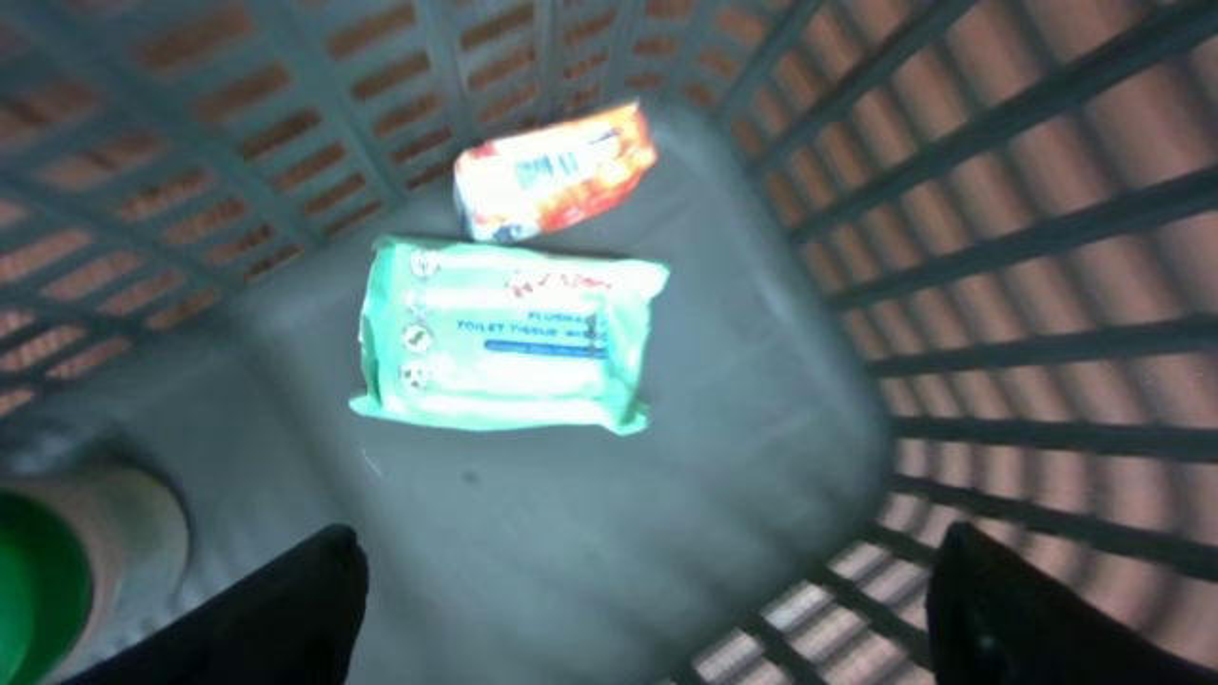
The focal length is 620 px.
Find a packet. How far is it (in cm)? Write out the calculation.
Location: (505, 330)
Edges: (360, 325), (642, 354)
Span in pixels = sqrt((642 - 360)^2 + (354 - 325)^2) = 283 px
Actual span ≈ 11.8 cm
Distance from the camera = focal length * actual span / span in pixels = 620 * 11.8 / 283 = 25.9 cm
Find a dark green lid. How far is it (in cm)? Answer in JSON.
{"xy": [44, 562], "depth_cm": 17.8}
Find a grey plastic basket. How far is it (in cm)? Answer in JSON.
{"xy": [975, 139], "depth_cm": 17.4}
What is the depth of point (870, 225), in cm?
23.1
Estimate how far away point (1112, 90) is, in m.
0.14
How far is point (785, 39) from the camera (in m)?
0.22
